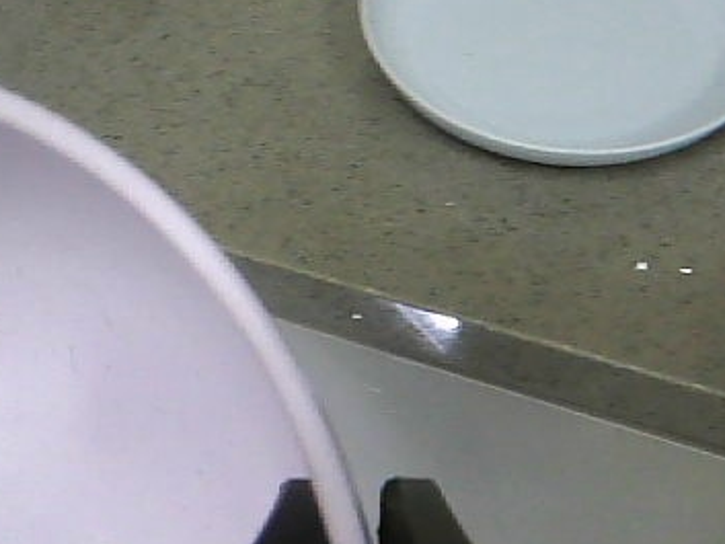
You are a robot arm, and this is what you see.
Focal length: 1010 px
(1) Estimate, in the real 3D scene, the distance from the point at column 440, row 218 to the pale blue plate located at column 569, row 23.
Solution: 152 millimeters
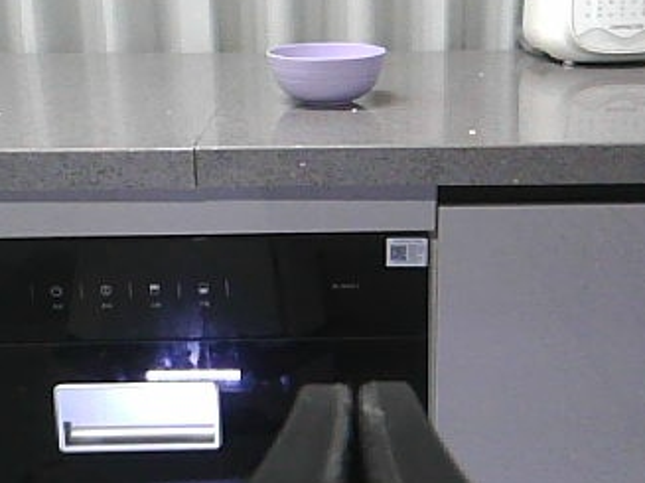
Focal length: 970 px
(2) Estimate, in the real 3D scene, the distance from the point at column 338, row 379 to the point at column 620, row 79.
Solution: 536 millimeters
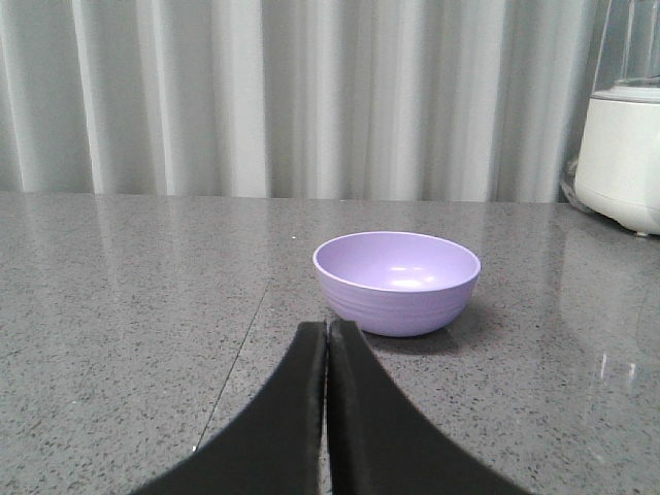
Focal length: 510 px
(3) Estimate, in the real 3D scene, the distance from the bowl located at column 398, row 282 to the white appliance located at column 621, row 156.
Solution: 369 millimeters
